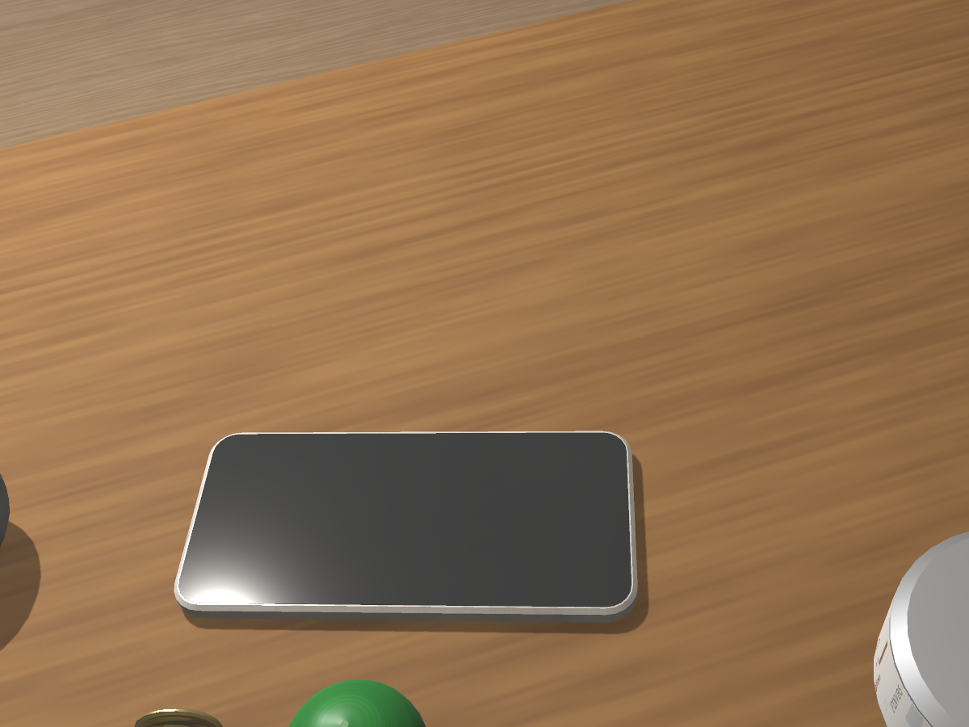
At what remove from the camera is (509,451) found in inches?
16.26

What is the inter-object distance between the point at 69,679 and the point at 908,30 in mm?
499

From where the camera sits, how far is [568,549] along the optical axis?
38.3 cm

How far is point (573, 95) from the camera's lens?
22.45 inches

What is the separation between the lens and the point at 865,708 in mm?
347

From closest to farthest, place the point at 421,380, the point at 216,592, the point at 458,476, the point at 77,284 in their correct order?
the point at 216,592 → the point at 458,476 → the point at 421,380 → the point at 77,284

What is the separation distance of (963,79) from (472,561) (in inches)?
14.14

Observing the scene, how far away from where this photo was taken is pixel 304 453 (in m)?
0.420

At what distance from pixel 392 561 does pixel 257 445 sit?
75 mm

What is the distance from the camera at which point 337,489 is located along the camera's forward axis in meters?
0.408

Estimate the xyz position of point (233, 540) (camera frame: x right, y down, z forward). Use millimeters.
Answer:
(-88, 62, 396)

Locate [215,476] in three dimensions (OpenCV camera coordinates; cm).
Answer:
(-9.9, 4.1, 41.6)

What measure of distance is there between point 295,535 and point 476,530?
0.208 ft

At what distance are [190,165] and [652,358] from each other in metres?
0.254

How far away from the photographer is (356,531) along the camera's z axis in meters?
0.395

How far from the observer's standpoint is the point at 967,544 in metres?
0.343

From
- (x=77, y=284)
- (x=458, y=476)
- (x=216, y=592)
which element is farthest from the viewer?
(x=77, y=284)

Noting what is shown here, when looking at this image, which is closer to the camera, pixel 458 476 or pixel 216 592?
pixel 216 592

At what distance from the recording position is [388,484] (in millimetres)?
407

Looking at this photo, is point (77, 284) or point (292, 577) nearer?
point (292, 577)

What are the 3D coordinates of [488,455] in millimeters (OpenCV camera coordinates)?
(2, 34, 412)

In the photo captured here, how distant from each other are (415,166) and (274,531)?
214 millimetres

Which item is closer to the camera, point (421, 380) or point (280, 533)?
point (280, 533)
